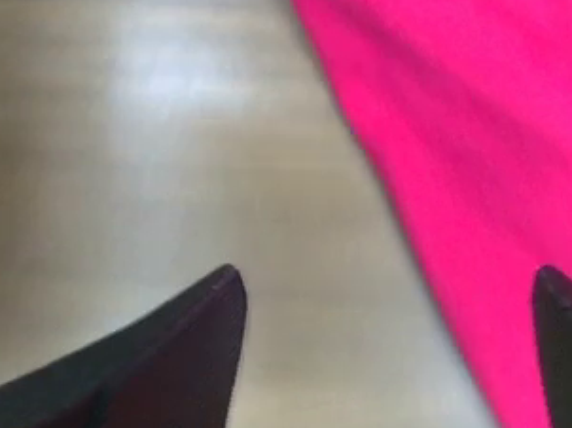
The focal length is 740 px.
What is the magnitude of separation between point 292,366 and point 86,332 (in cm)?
6.5

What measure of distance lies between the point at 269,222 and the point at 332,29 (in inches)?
2.48

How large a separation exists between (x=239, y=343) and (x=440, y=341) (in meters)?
0.113

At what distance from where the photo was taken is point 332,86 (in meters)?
0.228

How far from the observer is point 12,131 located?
0.233m

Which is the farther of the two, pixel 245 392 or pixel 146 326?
pixel 245 392

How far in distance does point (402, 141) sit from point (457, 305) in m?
0.057

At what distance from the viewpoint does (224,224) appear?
238 millimetres

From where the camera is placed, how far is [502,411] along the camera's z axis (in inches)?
9.67

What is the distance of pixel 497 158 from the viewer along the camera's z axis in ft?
0.743

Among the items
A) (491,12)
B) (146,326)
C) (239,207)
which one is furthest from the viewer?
(239,207)

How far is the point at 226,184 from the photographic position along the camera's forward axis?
23.6 centimetres

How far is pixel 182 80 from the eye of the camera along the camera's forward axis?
230 millimetres

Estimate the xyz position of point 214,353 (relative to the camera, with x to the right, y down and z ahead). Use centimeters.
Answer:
(-1.2, 2.4, 13.4)

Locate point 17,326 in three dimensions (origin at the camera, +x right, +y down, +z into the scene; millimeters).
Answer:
(-81, 34, 245)

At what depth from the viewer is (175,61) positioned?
0.229 metres

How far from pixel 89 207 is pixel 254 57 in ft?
0.221

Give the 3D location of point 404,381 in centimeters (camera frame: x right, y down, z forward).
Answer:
(4.0, 5.6, 24.8)

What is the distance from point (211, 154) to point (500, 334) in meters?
0.109

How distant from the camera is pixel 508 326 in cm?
23.7

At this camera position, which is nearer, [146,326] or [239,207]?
[146,326]

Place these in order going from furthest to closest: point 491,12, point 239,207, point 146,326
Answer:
point 239,207 > point 491,12 > point 146,326
